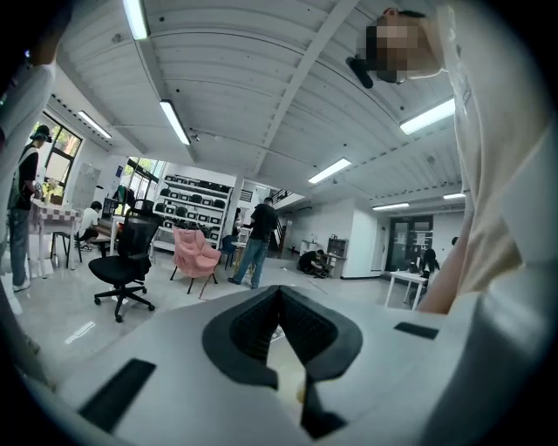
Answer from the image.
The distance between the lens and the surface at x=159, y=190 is 3015 millimeters.
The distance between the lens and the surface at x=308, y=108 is 1531 millimeters.
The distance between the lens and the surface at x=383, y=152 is 1936 millimeters.
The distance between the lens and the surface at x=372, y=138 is 1728 millimeters.
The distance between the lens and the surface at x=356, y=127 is 1630 millimeters.
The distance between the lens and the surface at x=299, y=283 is 3011 millimeters.
